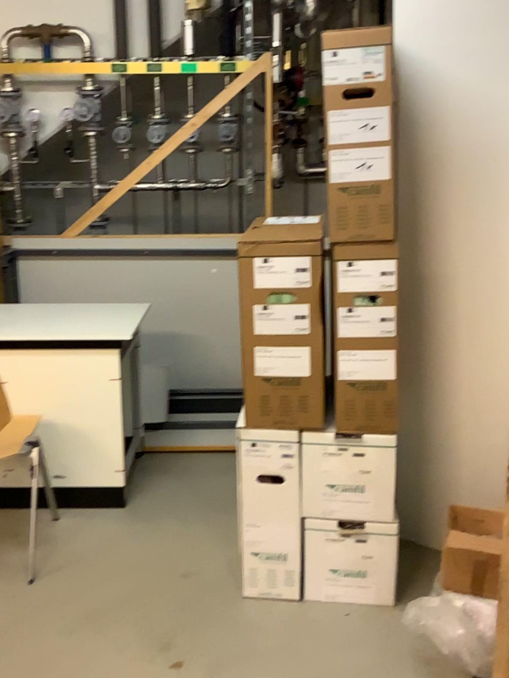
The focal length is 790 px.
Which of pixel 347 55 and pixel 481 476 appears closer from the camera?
pixel 347 55

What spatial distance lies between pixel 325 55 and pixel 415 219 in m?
0.67

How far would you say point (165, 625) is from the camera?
2.61 meters

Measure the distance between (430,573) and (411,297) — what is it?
3.26 ft

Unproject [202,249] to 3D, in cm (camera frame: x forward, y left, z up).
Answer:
(427, 28, 49)

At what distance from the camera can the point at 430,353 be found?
2.81 m

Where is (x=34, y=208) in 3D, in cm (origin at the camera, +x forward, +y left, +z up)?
(484, 136, 81)

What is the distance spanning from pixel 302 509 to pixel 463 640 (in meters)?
0.61

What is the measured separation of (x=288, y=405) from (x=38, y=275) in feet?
7.43

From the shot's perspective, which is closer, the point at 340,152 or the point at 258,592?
the point at 340,152

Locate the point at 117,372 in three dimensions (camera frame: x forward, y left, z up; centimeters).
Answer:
(340, 59, -14)

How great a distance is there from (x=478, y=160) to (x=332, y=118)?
20.1 inches

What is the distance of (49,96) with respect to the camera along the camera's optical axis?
4709 millimetres

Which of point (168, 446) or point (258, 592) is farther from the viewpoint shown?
point (168, 446)

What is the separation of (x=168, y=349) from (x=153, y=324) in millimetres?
170

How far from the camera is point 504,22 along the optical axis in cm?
235

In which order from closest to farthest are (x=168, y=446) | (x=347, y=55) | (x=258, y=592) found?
(x=347, y=55), (x=258, y=592), (x=168, y=446)

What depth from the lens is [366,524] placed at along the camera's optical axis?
2.64 metres

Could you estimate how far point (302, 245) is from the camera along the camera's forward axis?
2536 millimetres

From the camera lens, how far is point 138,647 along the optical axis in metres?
2.51

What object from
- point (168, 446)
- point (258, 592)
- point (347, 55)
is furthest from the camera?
point (168, 446)

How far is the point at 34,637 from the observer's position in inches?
100

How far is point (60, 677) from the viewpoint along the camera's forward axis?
7.77 ft
